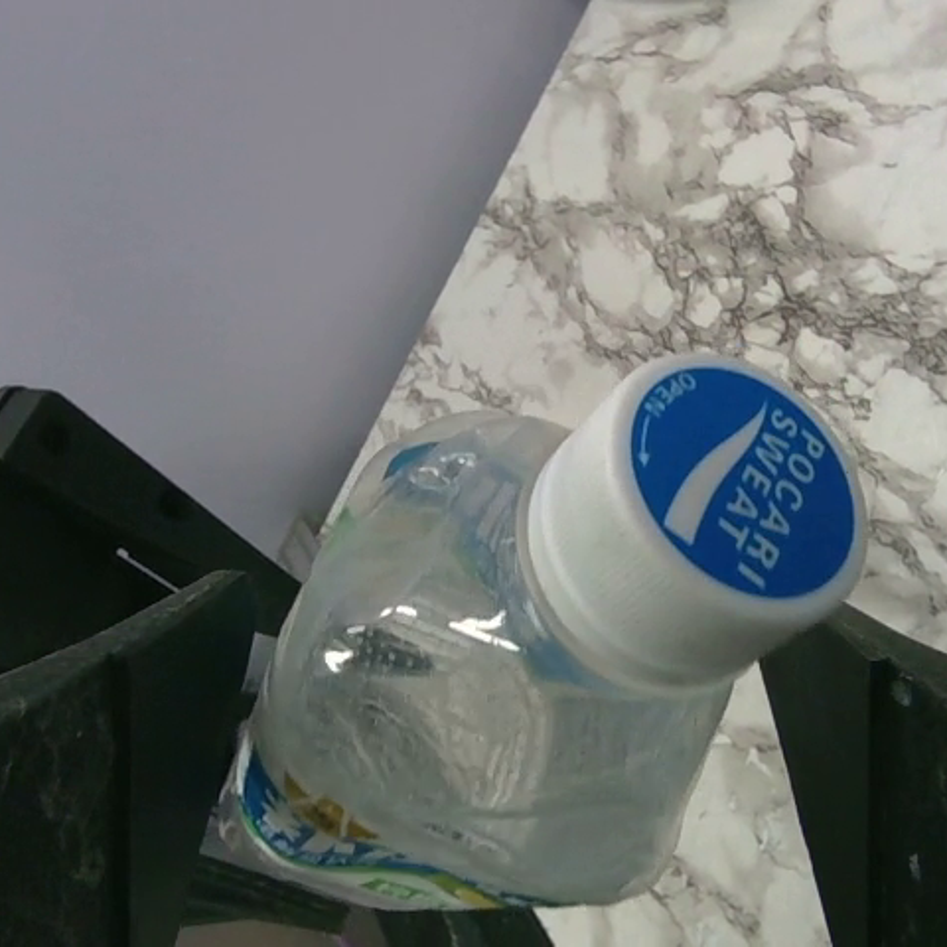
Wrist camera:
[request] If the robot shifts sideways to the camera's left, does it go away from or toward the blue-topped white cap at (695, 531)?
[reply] Away from.
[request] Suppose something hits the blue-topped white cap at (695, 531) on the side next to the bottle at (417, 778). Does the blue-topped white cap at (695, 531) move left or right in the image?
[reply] Right.
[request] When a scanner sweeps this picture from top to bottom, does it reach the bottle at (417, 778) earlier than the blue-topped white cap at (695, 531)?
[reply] No.
